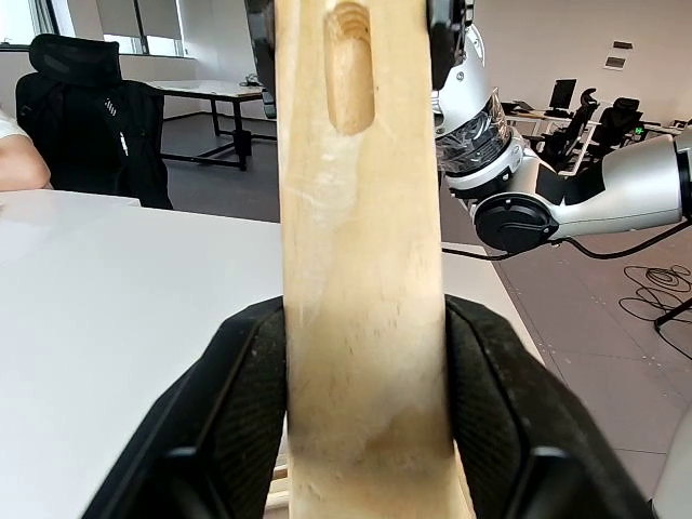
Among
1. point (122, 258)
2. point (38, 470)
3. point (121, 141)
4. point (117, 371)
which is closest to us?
point (38, 470)

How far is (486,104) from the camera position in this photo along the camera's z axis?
0.907 feet

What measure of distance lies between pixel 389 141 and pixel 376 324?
44 mm

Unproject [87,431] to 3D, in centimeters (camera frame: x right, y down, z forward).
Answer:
(-24.2, 13.5, 29.2)

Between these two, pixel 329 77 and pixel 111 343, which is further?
pixel 111 343

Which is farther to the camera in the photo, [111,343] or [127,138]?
[127,138]

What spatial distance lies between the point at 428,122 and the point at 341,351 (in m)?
0.059

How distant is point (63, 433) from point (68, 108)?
1291 millimetres

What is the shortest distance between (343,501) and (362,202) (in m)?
0.069

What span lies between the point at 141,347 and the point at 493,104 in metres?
0.443

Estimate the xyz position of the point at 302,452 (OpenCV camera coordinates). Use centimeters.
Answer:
(-1.3, 4.0, 7.7)

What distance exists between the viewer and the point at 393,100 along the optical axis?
7.9 cm

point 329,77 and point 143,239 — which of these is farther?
point 143,239

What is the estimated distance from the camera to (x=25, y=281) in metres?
0.457

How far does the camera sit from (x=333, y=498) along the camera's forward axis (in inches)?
2.99

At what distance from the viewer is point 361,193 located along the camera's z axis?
0.078 m

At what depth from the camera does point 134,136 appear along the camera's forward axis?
112.0 centimetres

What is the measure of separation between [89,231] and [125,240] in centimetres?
8.0

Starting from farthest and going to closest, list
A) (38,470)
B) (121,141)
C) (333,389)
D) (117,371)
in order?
(121,141) → (117,371) → (38,470) → (333,389)

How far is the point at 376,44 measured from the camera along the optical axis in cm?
8.0

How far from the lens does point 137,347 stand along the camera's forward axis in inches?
14.89

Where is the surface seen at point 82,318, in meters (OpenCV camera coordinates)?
(-0.342, 0.047, 0.409)

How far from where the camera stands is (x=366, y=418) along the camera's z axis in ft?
0.245
